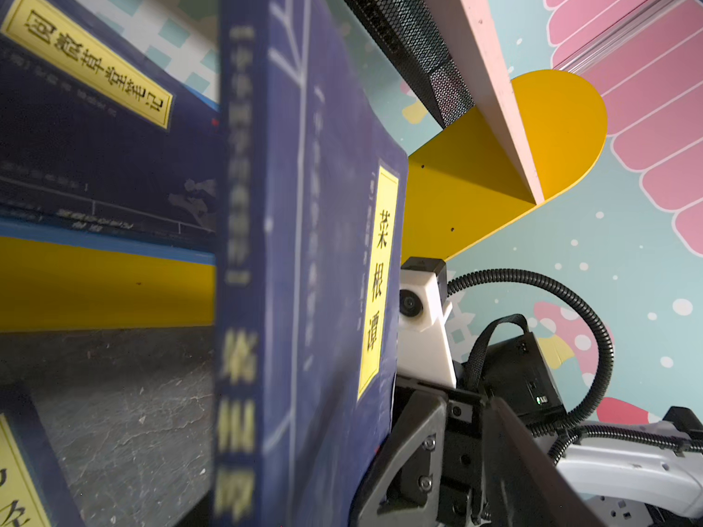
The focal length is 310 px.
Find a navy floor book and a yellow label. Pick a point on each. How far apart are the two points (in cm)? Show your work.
Navy floor book: pixel (313, 171), depth ~ 6.1 cm
Yellow label: pixel (37, 26), depth ~ 18.2 cm
Offset in the image plane ~ 21.8 cm
Depth offset = 18.2 - 6.1 = 12.1 cm
Straight-line distance = sqrt(offset in the image plane**2 + depth offset**2) = sqrt(21.8**2 + 12.1**2) = 24.9 cm
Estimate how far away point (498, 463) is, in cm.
7.9
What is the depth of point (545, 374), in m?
0.251
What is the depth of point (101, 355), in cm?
28.8
